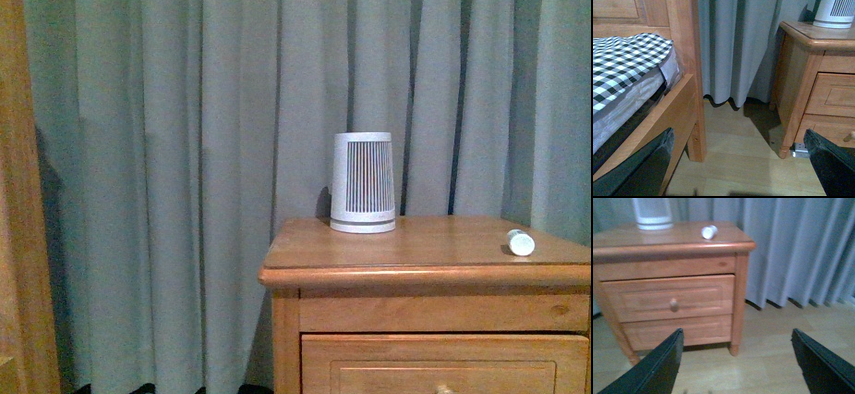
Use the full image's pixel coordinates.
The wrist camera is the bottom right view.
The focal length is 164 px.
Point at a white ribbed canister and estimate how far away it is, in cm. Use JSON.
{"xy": [652, 214], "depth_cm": 56.6}
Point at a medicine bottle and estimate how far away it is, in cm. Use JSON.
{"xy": [708, 232], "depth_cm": 44.2}
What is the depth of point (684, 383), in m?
0.62
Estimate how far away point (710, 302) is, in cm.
53.1
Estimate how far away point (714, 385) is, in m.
0.62
